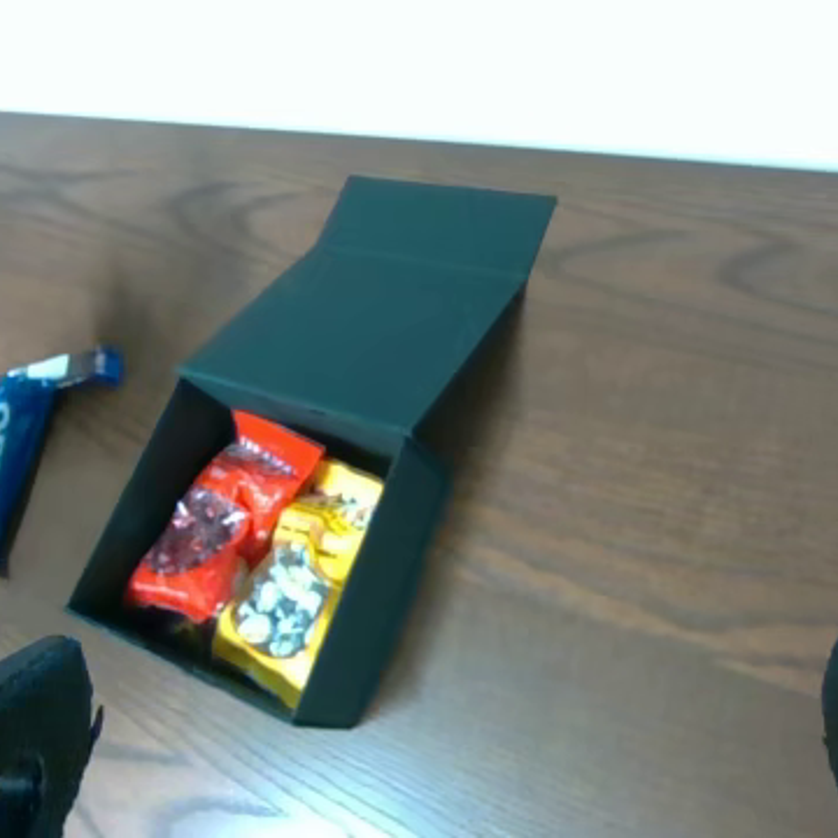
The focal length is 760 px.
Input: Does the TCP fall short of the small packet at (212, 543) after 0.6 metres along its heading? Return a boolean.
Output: False
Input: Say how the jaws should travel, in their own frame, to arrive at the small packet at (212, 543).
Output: It's 0.158 metres to the left, 0.216 metres down and 0.349 metres forward in the gripper's frame.
